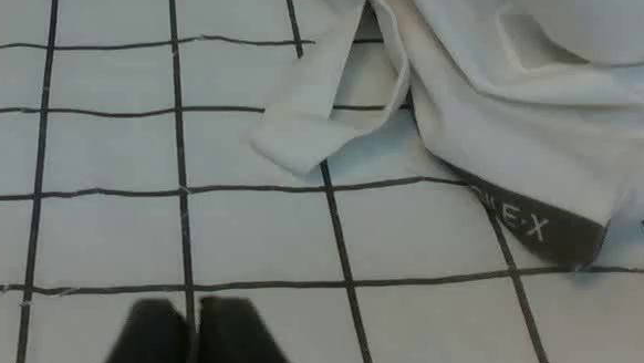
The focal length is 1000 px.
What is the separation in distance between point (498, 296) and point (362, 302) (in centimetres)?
3.9

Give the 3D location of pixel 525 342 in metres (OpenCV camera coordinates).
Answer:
(0.054, 0.044, 0.287)

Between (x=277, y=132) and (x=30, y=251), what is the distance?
0.090 meters

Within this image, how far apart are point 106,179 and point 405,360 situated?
0.108 metres

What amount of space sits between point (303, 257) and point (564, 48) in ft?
0.351

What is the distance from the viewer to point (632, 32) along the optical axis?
31.6cm

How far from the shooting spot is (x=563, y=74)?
0.329 metres

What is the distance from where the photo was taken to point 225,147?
328mm

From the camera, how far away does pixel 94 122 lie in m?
0.331

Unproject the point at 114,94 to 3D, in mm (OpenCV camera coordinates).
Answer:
(-72, -30, 341)

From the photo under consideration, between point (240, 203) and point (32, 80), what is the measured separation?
0.093m

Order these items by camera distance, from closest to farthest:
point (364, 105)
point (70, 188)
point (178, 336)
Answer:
point (178, 336) < point (70, 188) < point (364, 105)

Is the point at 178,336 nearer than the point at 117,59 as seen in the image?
Yes

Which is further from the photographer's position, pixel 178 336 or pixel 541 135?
pixel 541 135

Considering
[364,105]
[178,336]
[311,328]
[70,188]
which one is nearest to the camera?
[178,336]

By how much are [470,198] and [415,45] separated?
0.053 metres

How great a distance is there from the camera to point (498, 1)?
0.331 metres

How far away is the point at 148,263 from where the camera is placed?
0.957 ft

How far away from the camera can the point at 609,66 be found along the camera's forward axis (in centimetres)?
32.7

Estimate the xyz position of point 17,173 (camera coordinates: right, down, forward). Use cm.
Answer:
(-9.7, -0.2, 31.1)

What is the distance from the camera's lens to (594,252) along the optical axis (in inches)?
11.42

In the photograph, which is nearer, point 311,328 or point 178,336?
point 178,336

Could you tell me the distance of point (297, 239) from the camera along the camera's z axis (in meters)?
0.304
